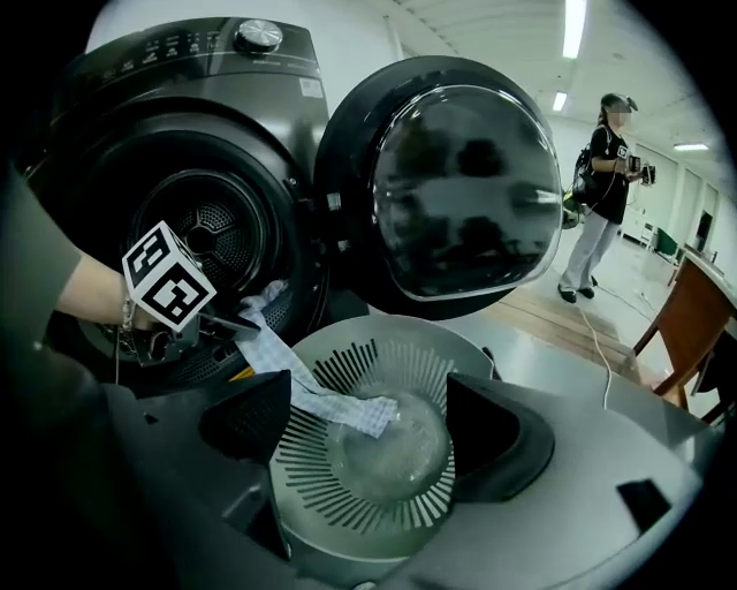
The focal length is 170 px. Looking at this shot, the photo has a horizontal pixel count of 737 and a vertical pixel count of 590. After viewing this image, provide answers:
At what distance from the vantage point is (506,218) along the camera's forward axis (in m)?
0.224

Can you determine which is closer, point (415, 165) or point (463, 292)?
point (415, 165)

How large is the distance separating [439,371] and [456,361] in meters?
0.063

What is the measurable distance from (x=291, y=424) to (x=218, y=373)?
165mm

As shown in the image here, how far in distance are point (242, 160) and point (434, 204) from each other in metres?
0.258

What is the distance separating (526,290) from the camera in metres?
0.908

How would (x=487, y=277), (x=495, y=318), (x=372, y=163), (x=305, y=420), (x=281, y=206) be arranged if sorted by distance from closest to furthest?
1. (x=372, y=163)
2. (x=281, y=206)
3. (x=487, y=277)
4. (x=305, y=420)
5. (x=495, y=318)

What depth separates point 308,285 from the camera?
305 mm

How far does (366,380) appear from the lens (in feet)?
1.387

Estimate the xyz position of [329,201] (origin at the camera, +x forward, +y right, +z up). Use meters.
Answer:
(0.217, -0.053, 0.124)

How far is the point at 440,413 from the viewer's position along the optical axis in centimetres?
35.6

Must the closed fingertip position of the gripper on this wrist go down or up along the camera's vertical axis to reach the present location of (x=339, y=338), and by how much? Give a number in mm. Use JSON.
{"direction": "down", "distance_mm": 36}

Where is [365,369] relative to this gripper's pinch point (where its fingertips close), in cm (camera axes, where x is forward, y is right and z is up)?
(28.8, -0.1, -13.3)

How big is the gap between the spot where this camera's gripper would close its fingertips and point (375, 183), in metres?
0.190

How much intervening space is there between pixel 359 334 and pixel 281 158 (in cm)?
32.3

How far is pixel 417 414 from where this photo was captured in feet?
1.284

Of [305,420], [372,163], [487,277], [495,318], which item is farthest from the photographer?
[495,318]

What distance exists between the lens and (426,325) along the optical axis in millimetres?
282

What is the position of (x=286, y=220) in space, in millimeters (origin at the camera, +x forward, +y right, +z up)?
(240, -127, 109)

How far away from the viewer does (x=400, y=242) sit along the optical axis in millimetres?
215

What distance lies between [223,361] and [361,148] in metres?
0.388

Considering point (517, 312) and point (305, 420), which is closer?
point (305, 420)

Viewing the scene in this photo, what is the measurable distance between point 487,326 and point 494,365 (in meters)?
0.484

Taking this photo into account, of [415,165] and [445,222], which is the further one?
[445,222]

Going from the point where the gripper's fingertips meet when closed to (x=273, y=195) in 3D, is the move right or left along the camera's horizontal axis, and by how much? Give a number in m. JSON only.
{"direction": "left", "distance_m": 0.129}

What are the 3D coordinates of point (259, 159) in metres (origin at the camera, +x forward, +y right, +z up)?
(0.176, -0.147, 0.178)

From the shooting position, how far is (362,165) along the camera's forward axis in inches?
6.87
